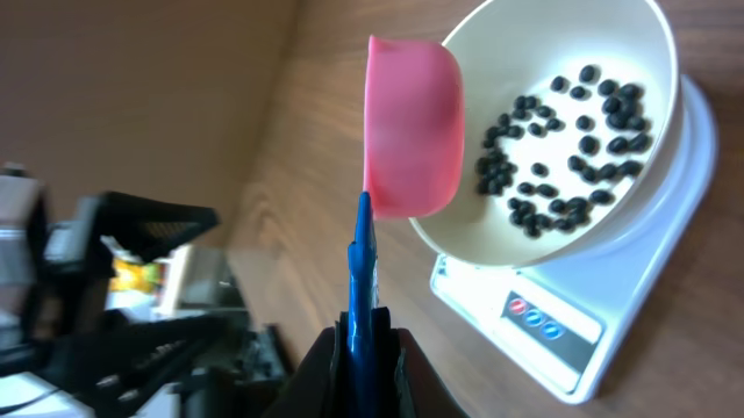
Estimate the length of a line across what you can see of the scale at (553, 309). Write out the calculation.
Real span ≈ 16.8 cm
Opposite edges: (493, 343), (707, 185)
Apparent span = √((707 - 493)² + (343 - 185)²) = 266 px
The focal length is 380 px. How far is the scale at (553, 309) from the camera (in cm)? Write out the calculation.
Depth = focal length · real span / apparent span = 380 · 16.8 / 266 = 24.0 cm
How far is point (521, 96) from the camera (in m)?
0.269
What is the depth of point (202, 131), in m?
0.862
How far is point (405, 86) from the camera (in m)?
0.129
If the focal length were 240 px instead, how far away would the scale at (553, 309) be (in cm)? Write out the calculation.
Depth = focal length · real span / apparent span = 240 · 16.8 / 266 = 15.2 cm
